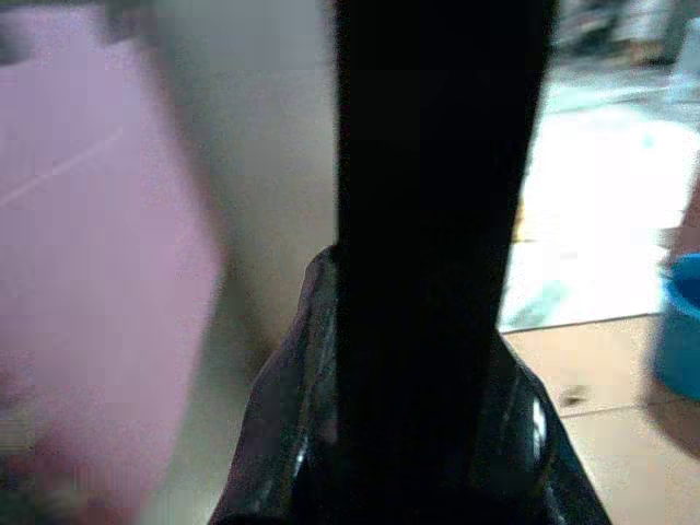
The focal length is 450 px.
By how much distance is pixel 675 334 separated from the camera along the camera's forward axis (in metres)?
0.935

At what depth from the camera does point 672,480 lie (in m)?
0.848

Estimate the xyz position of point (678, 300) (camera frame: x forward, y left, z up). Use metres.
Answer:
(0.908, -0.663, -0.077)

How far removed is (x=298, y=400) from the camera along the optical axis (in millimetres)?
62

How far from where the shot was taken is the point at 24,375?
1.040ft

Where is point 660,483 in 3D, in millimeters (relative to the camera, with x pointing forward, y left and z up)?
(845, -579, -417)

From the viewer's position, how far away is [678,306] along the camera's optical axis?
89.4 cm

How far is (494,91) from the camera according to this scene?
0.056m

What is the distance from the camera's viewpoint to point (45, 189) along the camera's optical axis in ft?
1.169

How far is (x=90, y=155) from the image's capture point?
425 millimetres

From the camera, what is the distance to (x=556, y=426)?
0.069 m

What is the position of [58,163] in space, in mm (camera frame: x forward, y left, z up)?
(378, 249, 84)
